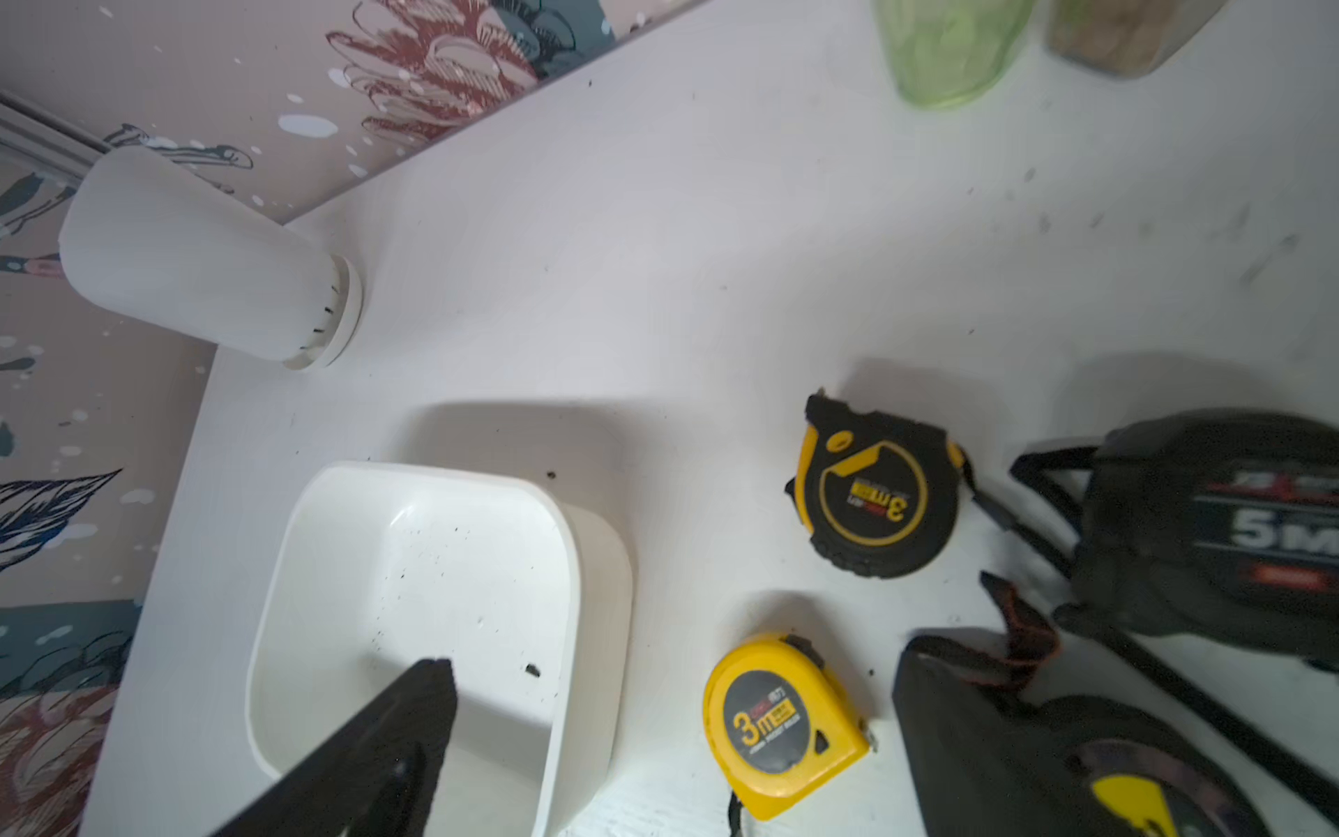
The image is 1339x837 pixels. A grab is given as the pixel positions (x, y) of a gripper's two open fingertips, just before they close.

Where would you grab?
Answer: [[795, 548], [963, 423]]

